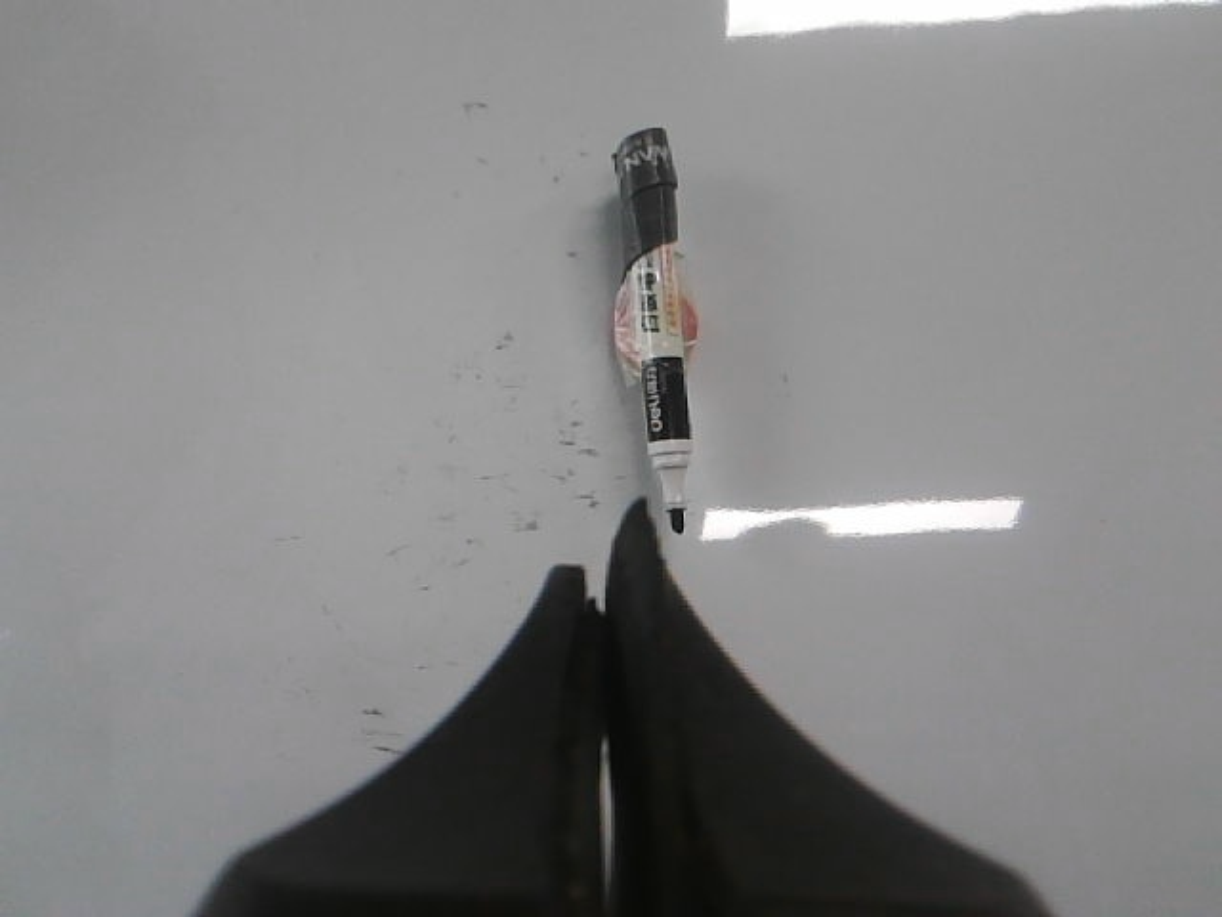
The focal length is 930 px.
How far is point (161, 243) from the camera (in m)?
0.353
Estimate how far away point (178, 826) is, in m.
0.315
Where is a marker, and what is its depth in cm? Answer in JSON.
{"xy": [642, 161], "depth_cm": 31.8}
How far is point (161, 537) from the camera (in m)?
0.334
